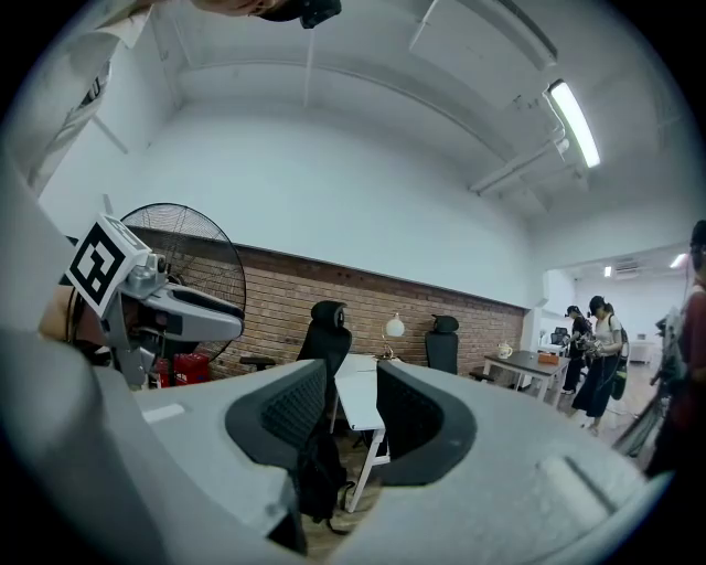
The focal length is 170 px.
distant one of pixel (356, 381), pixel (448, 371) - pixel (448, 371)
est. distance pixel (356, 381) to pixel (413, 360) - 865 mm
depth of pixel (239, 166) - 1094 mm
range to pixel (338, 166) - 1297 mm
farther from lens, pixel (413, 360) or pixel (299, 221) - pixel (413, 360)
